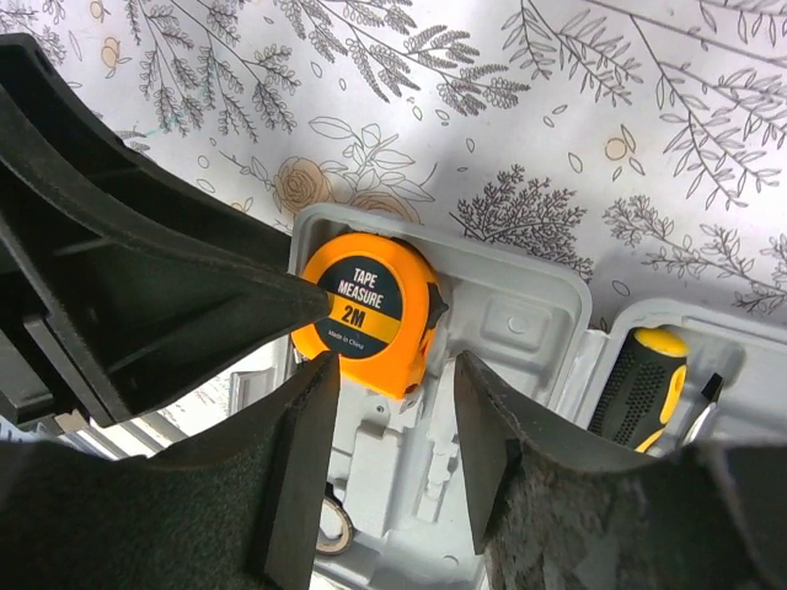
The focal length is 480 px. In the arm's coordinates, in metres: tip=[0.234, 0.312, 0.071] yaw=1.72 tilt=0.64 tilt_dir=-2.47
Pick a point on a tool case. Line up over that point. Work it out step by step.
Tool case: at (520, 307)
Going straight down, the gripper lands at: (429, 322)
Offset right in the picture ~ 0.030 m
Offset up in the picture ~ 0.000 m
Picture right, in the arm's axes = (cos(yaw), sin(yaw)) = (cos(1.72), sin(1.72)) = (-0.149, 0.989)
Picture up, in the arm's axes = (-sin(yaw), cos(yaw)) = (-0.989, -0.149)
Move = offset right * picture right + offset up * picture up = 0.030 * (-0.149, 0.989) + 0.000 * (-0.989, -0.149) = (-0.004, 0.030) m
Target = tip + move = (0.234, 0.312) + (-0.004, 0.030) = (0.230, 0.342) m
Distance to move = sqrt((-0.004)**2 + 0.030**2) = 0.030 m
Lined up before moving (within 0.02 m)? 0.030 >= 0.02, so no
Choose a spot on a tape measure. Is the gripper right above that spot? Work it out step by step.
Tape measure: at (381, 285)
Going straight down, the gripper lands at: (429, 322)
Offset right in the picture ~ -0.019 m
Offset up in the picture ~ 0.012 m
Picture right, in the arm's axes = (cos(yaw), sin(yaw)) = (cos(1.72), sin(1.72)) = (-0.149, 0.989)
Picture up, in the arm's axes = (-sin(yaw), cos(yaw)) = (-0.989, -0.149)
Move = offset right * picture right + offset up * picture up = -0.019 * (-0.149, 0.989) + 0.012 * (-0.989, -0.149) = (-0.009, -0.021) m
Target = tip + move = (0.234, 0.312) + (-0.009, -0.021) = (0.225, 0.291) m
Distance to move = sqrt((-0.009)**2 + (-0.021)**2) = 0.023 m
Lined up (within 0.02 m)? 0.023 >= 0.02, so no
